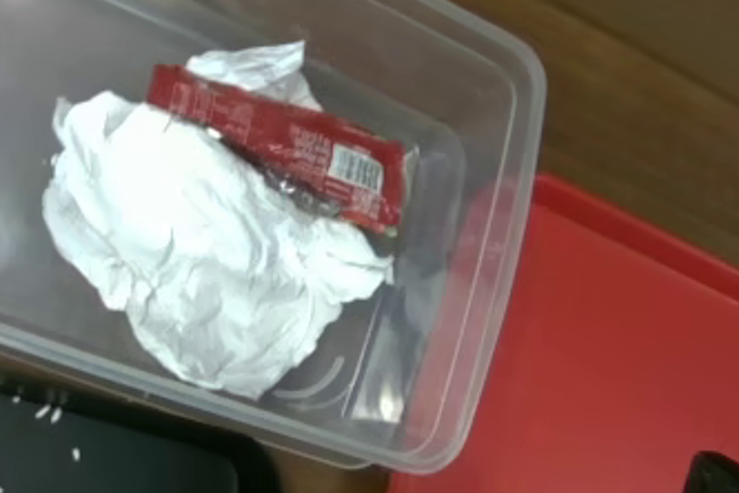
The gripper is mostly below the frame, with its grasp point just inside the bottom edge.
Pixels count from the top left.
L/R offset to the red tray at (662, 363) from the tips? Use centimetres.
19.0 centimetres to the right
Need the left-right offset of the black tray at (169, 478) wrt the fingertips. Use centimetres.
7.3 centimetres to the left
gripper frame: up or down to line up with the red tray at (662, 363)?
down
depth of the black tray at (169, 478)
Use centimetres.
~31.5 centimetres
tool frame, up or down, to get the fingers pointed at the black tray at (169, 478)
down
